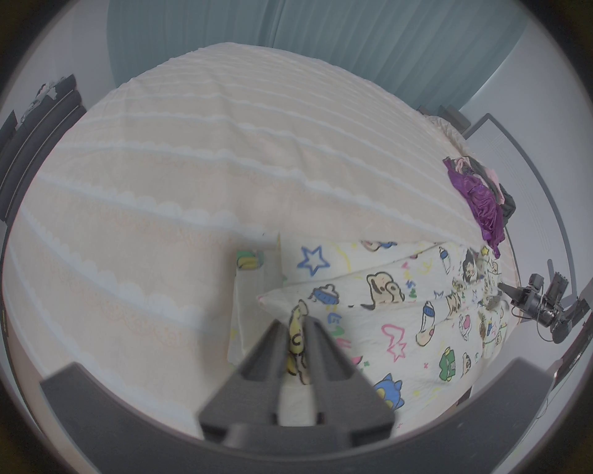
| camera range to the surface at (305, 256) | 12.4cm. |
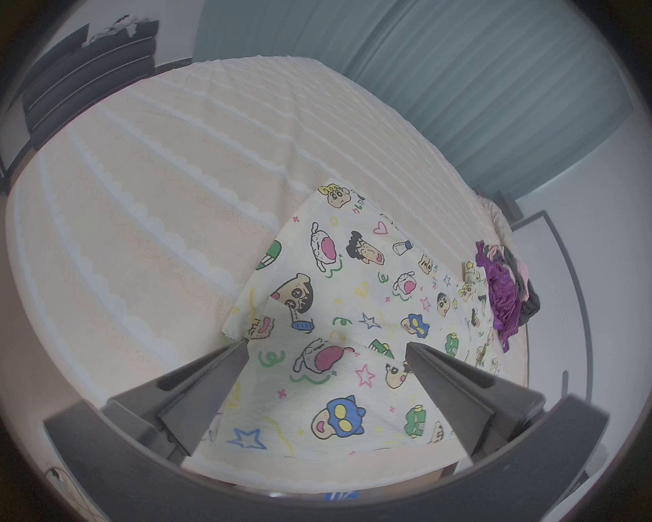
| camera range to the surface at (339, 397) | 13.9cm. |
